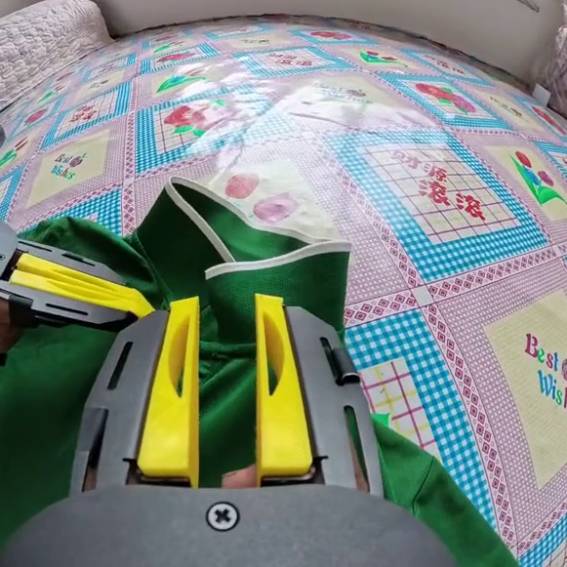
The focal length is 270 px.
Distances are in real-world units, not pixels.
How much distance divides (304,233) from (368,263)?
0.07 metres

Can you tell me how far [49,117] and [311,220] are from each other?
2.863 feet

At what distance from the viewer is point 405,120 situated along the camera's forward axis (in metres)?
0.40

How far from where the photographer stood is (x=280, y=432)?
65 mm

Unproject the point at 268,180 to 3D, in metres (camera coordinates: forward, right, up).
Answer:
(0.312, -0.014, 0.121)

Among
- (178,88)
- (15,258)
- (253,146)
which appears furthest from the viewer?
(178,88)

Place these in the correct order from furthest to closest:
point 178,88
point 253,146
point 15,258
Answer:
point 178,88 > point 253,146 > point 15,258

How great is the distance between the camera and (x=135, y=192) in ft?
1.02

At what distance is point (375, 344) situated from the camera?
0.22 metres

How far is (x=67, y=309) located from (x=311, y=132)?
374 mm

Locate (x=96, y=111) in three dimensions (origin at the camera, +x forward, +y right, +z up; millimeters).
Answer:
(486, -423, 430)

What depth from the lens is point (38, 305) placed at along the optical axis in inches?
4.61

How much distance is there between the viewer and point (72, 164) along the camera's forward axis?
369 mm

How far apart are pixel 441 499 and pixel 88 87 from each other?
3.928ft

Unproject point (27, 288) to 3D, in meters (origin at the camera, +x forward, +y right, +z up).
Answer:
(0.118, -0.152, 0.000)

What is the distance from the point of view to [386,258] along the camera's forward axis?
25.8 centimetres

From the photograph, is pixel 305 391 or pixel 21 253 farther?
pixel 21 253

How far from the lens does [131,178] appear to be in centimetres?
33.0

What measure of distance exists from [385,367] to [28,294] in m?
0.26

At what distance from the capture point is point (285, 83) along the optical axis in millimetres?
470

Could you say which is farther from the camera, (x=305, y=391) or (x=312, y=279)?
(x=312, y=279)

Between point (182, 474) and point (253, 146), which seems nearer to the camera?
point (182, 474)

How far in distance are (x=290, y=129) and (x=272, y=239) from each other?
217mm
